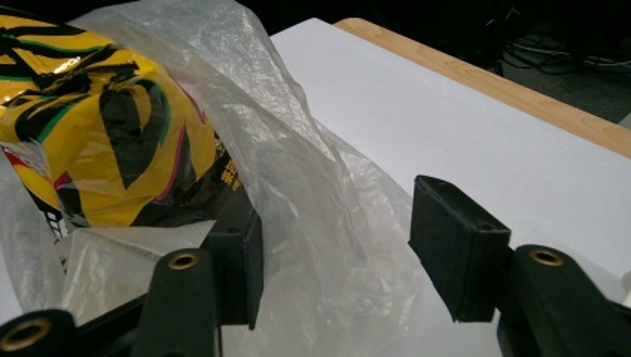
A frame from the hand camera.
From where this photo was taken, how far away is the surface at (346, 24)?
0.509 meters
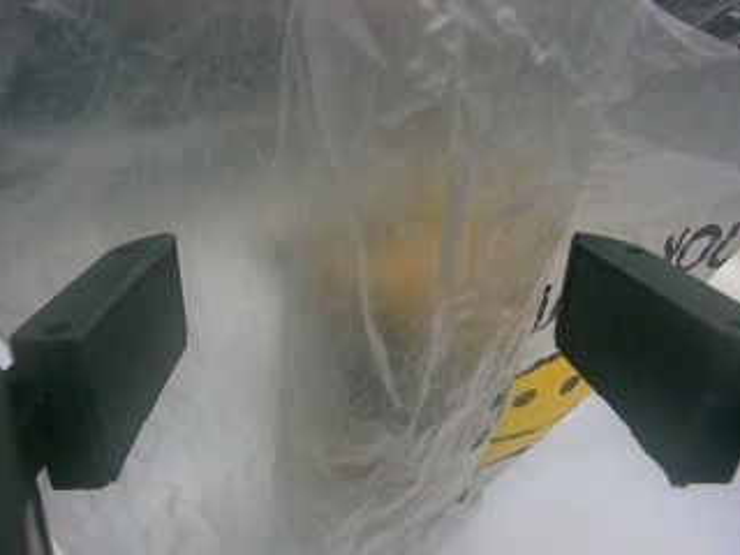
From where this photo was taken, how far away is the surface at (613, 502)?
0.315 meters
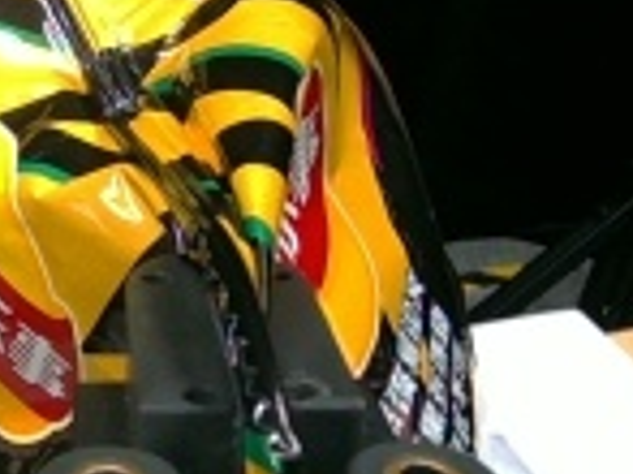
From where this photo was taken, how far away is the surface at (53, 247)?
0.118 meters
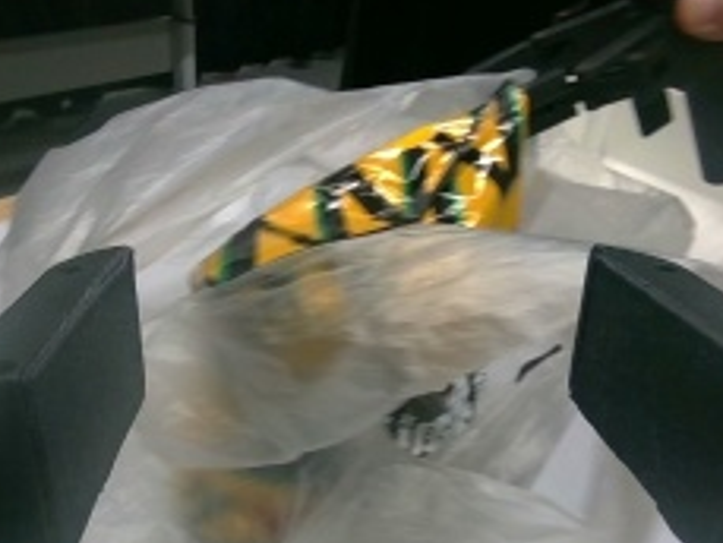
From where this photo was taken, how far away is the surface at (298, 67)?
2.724 meters
